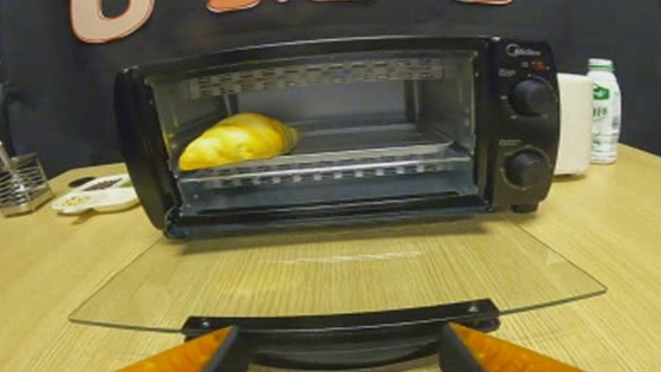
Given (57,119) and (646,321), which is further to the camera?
(57,119)

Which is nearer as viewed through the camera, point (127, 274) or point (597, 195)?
point (127, 274)

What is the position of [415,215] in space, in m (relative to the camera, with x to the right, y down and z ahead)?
(0.072, 0.029, 0.323)

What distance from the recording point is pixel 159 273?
296 millimetres

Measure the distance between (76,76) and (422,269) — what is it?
1038 mm

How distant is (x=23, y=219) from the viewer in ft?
1.524

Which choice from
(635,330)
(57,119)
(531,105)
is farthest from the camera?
(57,119)

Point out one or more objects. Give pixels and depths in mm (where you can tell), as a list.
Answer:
- yellow food (237, 139): 303 mm
- toaster oven (338, 132)

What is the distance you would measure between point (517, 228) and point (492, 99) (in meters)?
0.137

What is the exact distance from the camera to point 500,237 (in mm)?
308

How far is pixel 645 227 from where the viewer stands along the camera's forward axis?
0.284m

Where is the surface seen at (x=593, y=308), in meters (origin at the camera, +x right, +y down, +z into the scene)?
(0.168, 0.089, 0.194)

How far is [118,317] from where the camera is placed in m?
0.233

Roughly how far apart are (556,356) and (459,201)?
0.599 feet

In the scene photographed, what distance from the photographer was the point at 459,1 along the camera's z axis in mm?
747

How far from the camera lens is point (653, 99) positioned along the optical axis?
741 mm

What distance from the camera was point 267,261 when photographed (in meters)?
0.306

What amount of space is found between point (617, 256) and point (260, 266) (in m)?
0.296
